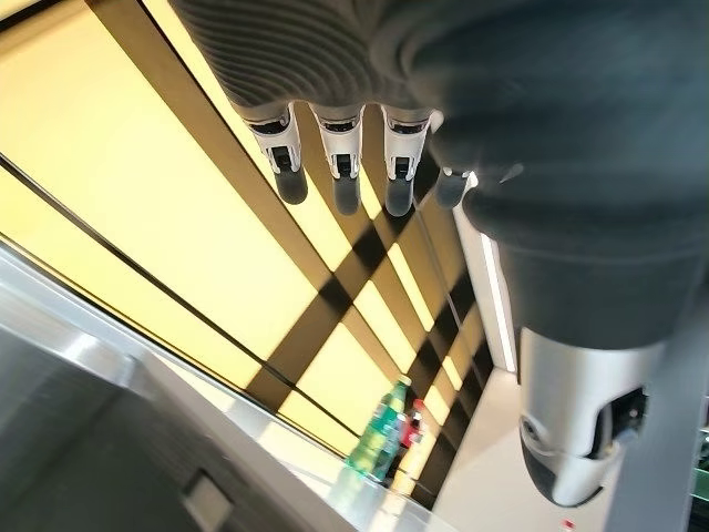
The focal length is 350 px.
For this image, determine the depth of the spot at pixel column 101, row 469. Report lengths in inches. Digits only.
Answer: 14.5
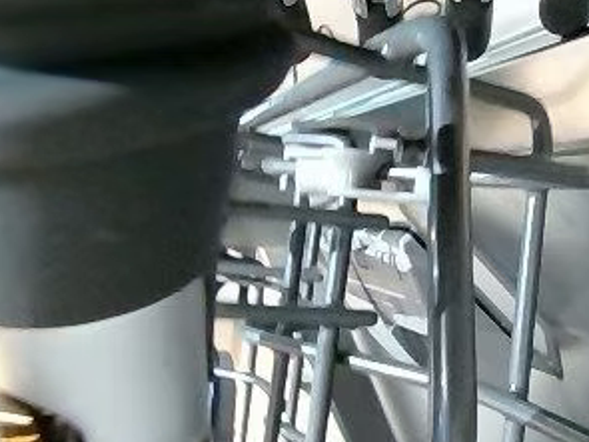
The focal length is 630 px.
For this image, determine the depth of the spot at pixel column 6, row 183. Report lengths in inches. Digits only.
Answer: 2.7
